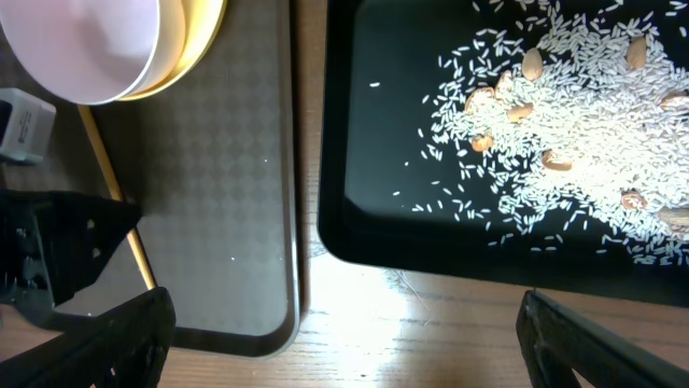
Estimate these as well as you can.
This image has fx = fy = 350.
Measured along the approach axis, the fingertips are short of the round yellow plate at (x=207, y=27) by 19 centimetres.
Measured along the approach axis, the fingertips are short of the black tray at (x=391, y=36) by 19 centimetres.
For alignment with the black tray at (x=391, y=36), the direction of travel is right.
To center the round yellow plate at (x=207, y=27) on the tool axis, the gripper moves 9 centimetres to the left and 8 centimetres up.
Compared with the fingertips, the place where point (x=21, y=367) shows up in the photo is lower.
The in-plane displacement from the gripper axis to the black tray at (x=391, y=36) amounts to 3 centimetres to the right and 7 centimetres up.
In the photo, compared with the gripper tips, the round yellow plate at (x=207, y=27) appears higher.
